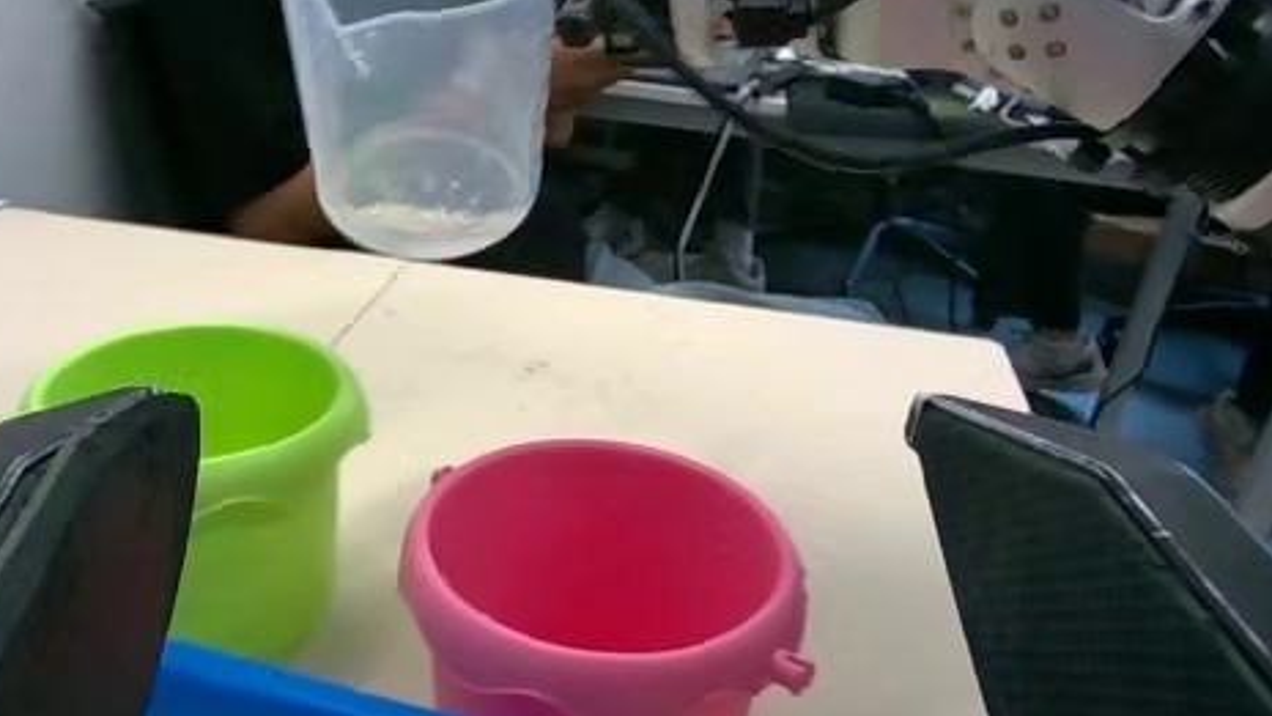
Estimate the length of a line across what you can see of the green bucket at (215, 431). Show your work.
Real span ~ 13.4 cm
Edges: (147, 329), (328, 601)
Span in pixels = sqrt((328 - 147)**2 + (601 - 329)**2) = 327 px
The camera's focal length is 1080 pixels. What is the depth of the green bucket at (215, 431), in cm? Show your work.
Depth = focal length * real span / span in pixels = 1080 * 13.4 / 327 = 44.3 cm
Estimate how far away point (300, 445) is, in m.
0.366
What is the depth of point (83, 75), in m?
1.029
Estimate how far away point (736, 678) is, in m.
0.284
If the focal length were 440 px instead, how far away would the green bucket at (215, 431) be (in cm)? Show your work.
Depth = focal length * real span / span in pixels = 440 * 13.4 / 327 = 18.0 cm
